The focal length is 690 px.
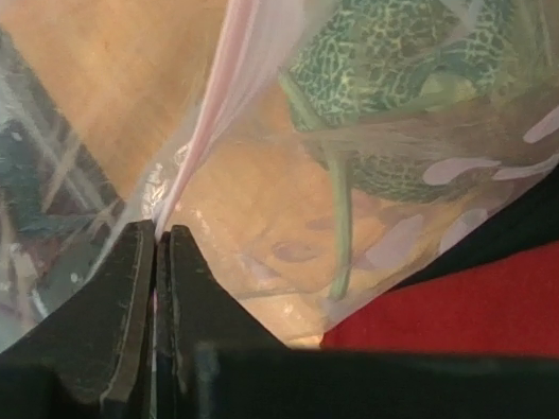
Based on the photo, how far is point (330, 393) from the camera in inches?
1.36

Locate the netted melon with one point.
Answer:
(405, 71)

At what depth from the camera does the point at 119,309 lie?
9.4cm

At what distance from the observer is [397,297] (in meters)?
0.397

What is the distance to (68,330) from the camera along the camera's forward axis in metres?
0.085

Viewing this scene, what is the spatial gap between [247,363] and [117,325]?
57 mm

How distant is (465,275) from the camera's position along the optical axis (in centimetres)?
37.0

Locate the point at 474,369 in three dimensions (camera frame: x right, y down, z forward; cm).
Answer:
(0.9, 0.8, 3.6)

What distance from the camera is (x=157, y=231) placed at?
131 mm

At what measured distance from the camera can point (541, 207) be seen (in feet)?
1.166

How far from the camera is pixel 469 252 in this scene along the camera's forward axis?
0.374 m

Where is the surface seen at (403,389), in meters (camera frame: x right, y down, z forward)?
(0.006, 0.009, 0.035)
